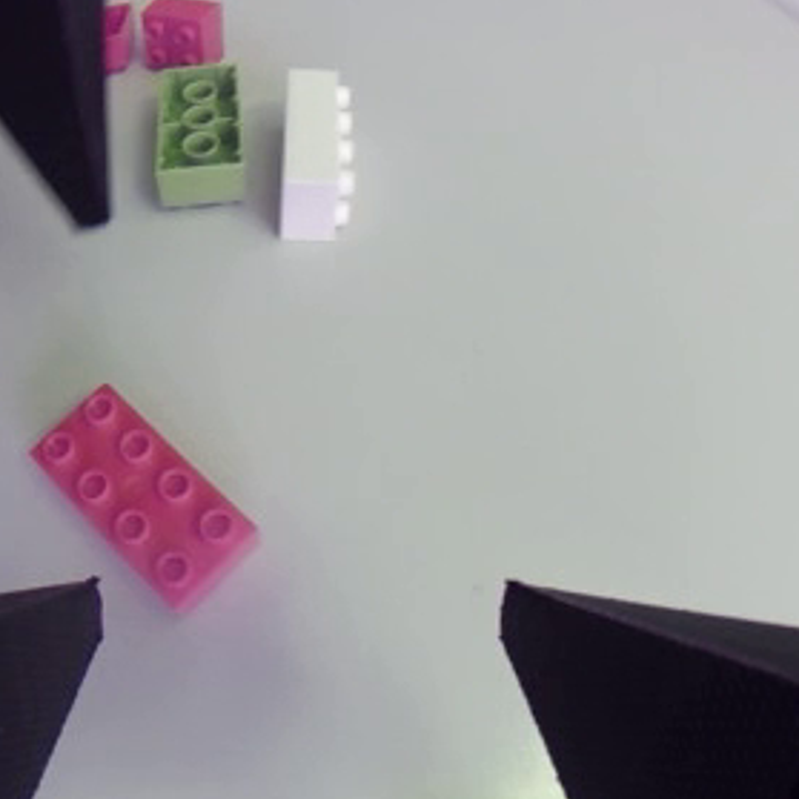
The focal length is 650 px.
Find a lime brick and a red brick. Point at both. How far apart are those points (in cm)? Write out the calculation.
Lime brick: pixel (196, 127), depth ~ 21.9 cm
Red brick: pixel (141, 494), depth ~ 16.9 cm
Difference across the image ~ 12.8 cm
Depth difference = 21.9 - 16.9 = 5.0 cm
Distance = sqrt(difference across the image**2 + depth difference**2) = sqrt(12.8**2 + 5.0**2) = 13.7 cm
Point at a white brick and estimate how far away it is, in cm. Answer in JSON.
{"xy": [313, 156], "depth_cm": 20.3}
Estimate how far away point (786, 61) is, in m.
0.327
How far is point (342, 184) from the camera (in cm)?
20.3
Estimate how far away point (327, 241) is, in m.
0.227
